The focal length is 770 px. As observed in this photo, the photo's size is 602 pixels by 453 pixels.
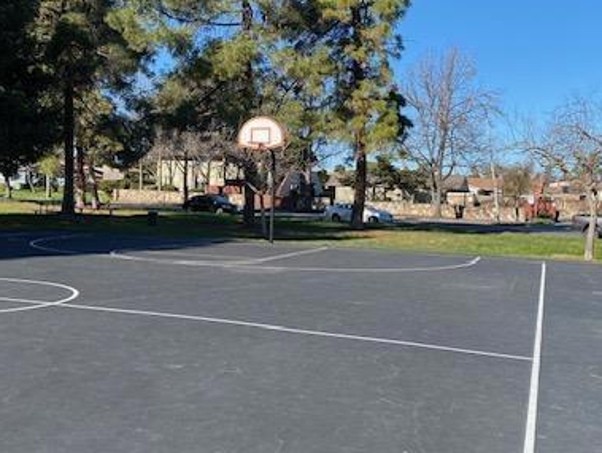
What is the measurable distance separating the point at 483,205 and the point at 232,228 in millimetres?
43415

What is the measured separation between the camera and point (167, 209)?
64.9 metres

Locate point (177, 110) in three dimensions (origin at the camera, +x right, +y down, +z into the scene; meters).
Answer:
(-5.83, -5.45, 35.76)

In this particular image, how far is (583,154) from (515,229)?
18327 mm

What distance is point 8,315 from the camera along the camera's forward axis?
10897 mm

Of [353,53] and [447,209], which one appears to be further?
[447,209]

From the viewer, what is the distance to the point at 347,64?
35.7 m

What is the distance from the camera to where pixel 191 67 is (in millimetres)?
35552

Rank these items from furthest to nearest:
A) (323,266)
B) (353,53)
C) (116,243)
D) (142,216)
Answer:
(142,216) > (353,53) > (116,243) > (323,266)

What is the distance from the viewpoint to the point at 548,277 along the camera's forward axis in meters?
20.1

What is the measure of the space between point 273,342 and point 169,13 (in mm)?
29339

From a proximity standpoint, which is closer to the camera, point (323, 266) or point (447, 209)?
point (323, 266)

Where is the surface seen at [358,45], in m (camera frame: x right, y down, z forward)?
(2.60, -8.29, 35.23)

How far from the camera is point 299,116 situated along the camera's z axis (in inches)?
1333

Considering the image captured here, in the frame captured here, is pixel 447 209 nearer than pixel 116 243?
No

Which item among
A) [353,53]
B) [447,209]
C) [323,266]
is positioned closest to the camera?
[323,266]

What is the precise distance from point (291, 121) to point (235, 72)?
3508 millimetres

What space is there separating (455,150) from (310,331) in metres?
53.4

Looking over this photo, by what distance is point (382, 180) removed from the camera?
8006 cm

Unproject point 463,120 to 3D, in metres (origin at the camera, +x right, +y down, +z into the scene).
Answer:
(12.45, -8.25, 60.25)

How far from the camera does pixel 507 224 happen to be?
5410 centimetres

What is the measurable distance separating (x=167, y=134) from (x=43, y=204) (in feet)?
63.9

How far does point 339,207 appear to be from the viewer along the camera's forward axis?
175ft
